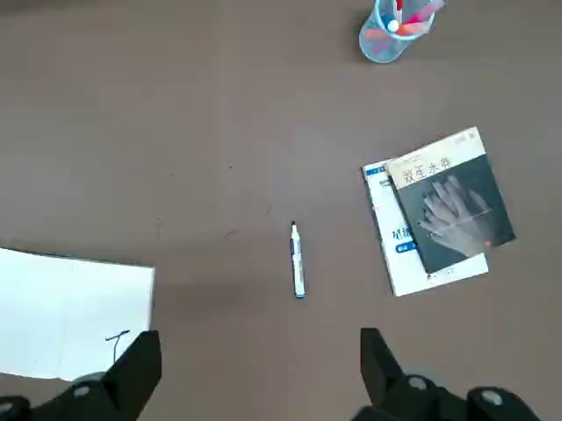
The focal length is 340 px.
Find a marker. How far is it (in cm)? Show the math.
Pixel: (297, 260)
Endpoints: (294, 221), (299, 298)
Span in pixels = sqrt((299 - 294)^2 + (298 - 221)^2) = 77 px
True span: about 13.6 cm
Depth = focal length * true span / span in pixels = 340 * 13.6 / 77 = 60.1 cm
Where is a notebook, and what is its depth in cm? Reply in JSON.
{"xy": [70, 317], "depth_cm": 58.3}
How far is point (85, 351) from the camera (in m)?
0.585
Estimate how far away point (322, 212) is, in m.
0.602
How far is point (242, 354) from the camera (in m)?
0.605
